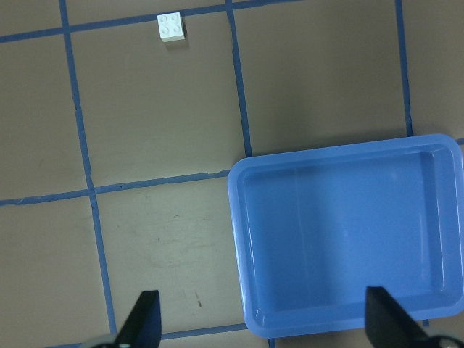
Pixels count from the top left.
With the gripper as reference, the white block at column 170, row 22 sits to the left.
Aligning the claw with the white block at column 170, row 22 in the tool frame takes 10.4 cm left and 23.5 cm up.
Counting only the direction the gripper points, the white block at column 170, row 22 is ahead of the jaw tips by 33.7 cm.
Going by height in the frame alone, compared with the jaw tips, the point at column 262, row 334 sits lower.
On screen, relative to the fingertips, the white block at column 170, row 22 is higher.
